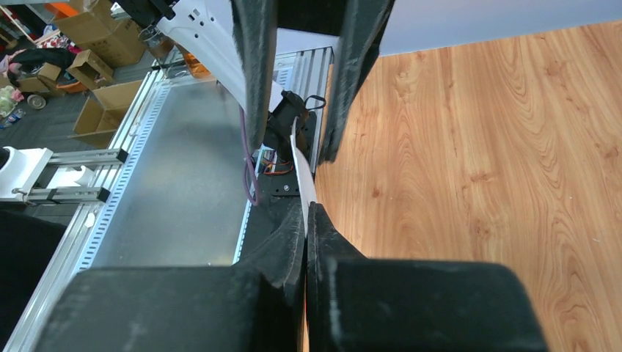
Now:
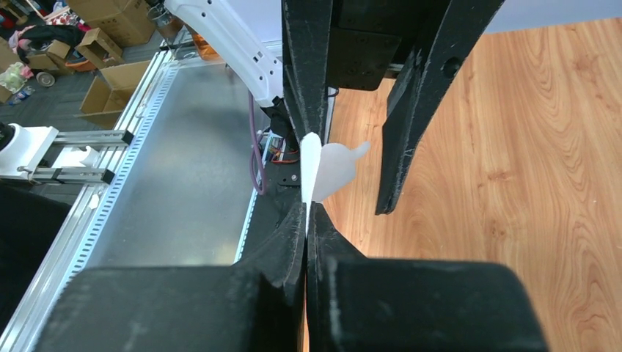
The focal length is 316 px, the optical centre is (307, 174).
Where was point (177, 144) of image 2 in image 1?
[171, 160]
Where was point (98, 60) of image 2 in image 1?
[90, 81]
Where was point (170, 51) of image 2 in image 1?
[162, 70]
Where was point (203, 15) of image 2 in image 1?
[196, 36]
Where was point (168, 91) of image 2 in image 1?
[161, 109]
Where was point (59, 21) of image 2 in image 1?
[49, 44]
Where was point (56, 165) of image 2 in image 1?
[50, 186]
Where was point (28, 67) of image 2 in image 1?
[19, 91]
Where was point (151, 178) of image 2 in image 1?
[146, 195]
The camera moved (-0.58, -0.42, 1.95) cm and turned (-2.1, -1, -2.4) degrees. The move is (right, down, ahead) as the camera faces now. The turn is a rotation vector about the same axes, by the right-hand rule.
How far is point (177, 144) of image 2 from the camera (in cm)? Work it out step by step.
Same point in image 1: (171, 160)
Lens distortion: small
Without the rotation = (171, 160) rotated by (2.1, 1, 2.4) degrees = (178, 143)
Parallax in x = 178 - 177 = 1 px, too small to triangulate
Depth: about 72.9 cm
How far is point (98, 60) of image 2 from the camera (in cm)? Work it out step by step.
Same point in image 1: (90, 81)
Lens distortion: small
Without the rotation = (90, 81) rotated by (2.1, 1, 2.4) degrees = (100, 61)
Parallax in x = 100 - 98 = 2 px, too small to triangulate
Depth: about 264.7 cm
